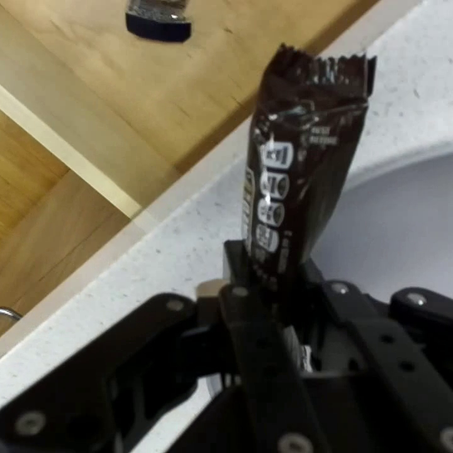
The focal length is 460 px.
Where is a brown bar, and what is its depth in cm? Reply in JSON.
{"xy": [308, 158], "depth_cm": 11.5}
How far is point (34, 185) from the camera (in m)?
1.282
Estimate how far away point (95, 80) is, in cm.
35.5
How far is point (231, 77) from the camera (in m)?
0.344
